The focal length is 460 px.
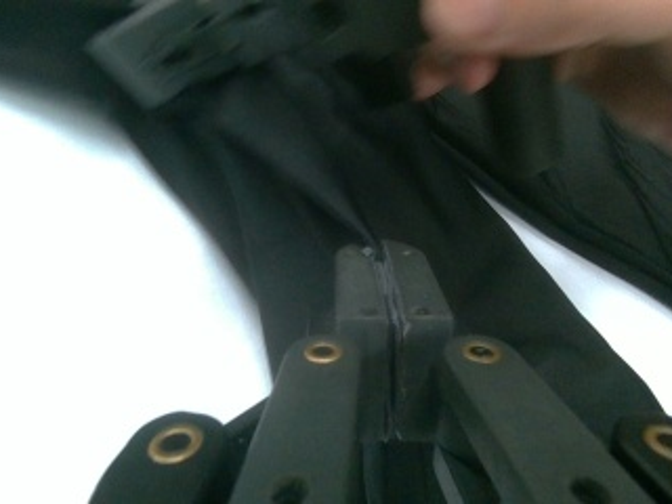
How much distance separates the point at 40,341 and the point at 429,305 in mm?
114

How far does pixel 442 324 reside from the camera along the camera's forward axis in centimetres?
7.8

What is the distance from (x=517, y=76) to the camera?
0.143 m

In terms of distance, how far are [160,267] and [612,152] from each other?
0.233 meters

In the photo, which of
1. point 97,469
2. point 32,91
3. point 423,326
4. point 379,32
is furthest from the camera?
point 32,91

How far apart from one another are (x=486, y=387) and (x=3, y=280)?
141mm

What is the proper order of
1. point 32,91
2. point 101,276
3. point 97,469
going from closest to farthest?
point 97,469 → point 101,276 → point 32,91

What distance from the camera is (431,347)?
7.9 cm

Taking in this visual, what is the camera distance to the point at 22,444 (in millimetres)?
117

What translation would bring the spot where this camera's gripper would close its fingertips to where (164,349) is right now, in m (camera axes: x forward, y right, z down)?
(0.025, -0.061, 0.022)

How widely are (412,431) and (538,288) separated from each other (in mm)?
124

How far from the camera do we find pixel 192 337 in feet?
0.467

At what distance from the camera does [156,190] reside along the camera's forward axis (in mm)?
164

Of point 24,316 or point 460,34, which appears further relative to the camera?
point 24,316

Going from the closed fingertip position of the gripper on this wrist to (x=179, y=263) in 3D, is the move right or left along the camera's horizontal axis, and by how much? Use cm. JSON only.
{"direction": "left", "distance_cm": 6.1}

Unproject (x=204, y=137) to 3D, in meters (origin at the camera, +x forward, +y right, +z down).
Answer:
(0.175, -0.051, -0.044)

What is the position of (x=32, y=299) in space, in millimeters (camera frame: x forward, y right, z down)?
(135, -91, 14)

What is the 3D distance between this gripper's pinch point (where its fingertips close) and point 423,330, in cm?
3.7

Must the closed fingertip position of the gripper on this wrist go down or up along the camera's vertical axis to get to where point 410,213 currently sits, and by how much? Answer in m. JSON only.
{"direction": "up", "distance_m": 0.023}

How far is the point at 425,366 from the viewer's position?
7.9cm

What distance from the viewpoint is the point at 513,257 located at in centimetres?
18.8

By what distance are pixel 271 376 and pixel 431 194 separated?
10.2 cm

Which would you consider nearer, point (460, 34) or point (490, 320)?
point (460, 34)

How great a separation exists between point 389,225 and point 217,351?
3.18 inches

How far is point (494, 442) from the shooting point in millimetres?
55

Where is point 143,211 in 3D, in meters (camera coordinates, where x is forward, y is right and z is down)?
(0.158, -0.067, -0.014)
